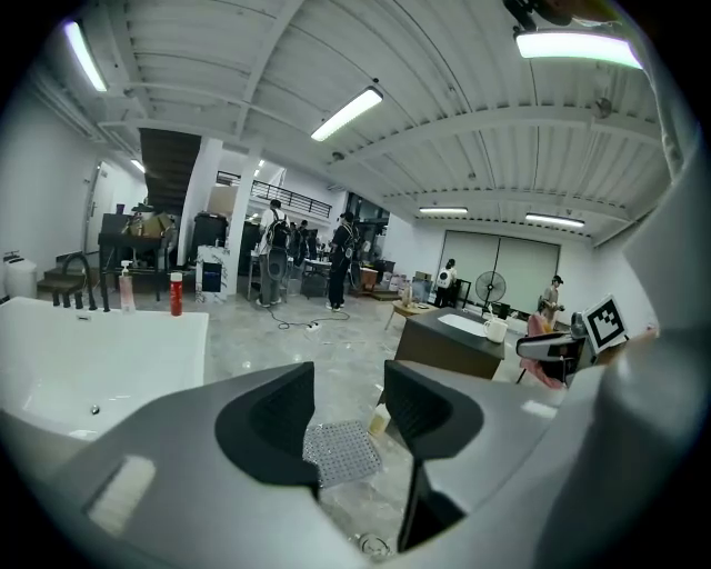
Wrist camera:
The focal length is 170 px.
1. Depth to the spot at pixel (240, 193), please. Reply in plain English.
Seen from the camera, the spot at pixel (240, 193) lies at a depth of 228cm.
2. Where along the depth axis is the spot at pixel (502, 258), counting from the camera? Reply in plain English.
In this image, the depth of the spot at pixel (502, 258) is roughly 375cm.
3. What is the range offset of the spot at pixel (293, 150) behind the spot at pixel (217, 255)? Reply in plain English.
The spot at pixel (293, 150) sits deeper in the scene than the spot at pixel (217, 255), by 66cm.
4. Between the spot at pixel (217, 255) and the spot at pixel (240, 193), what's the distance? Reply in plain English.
The spot at pixel (240, 193) lies at a distance from the spot at pixel (217, 255) of about 112cm.
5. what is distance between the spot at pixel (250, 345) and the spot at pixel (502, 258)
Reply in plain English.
As the crow flies, the spot at pixel (250, 345) to the spot at pixel (502, 258) is 587cm.
